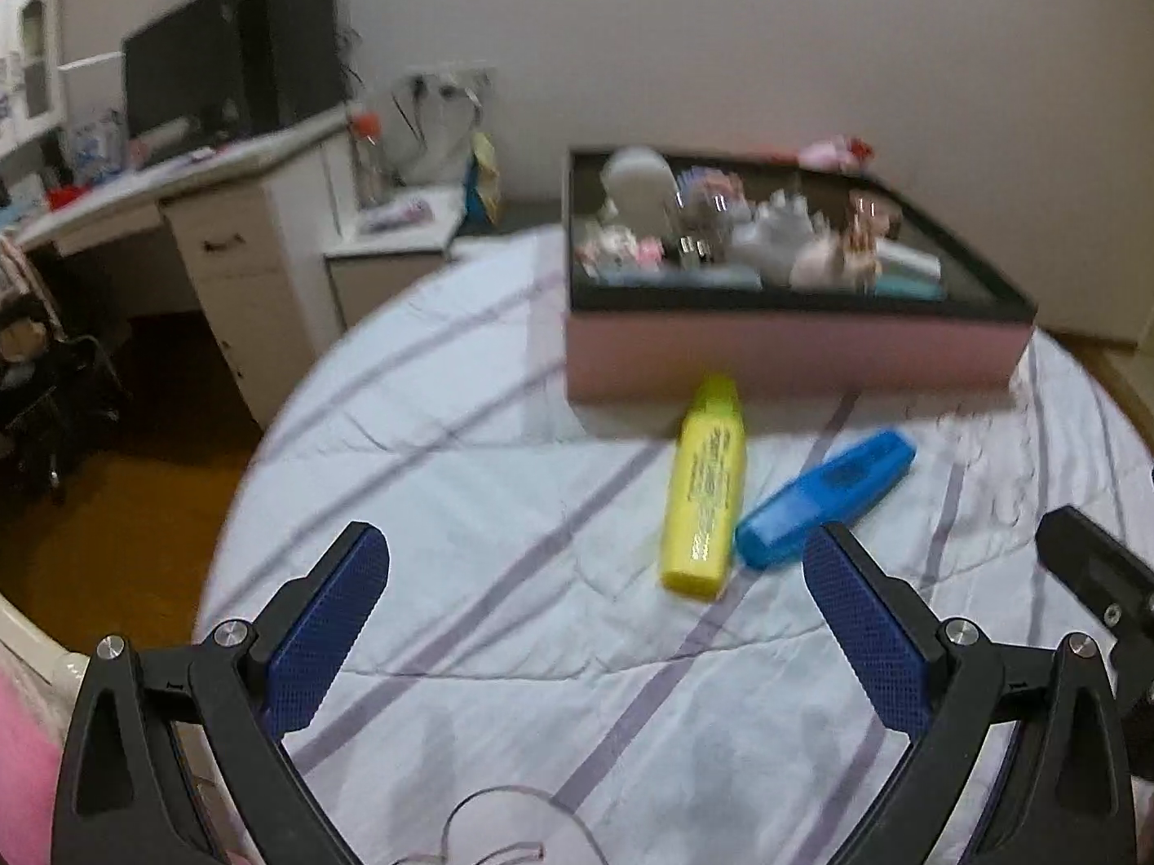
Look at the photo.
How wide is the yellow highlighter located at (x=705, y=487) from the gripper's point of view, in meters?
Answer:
~0.028 meters
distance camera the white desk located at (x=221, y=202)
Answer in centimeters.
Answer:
~74.3 centimeters
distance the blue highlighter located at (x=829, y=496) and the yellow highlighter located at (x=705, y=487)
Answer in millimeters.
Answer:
~48 millimeters
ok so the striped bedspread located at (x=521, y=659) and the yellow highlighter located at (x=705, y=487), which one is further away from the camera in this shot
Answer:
The yellow highlighter
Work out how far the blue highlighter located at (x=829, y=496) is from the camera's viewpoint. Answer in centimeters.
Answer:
~16.9 centimeters
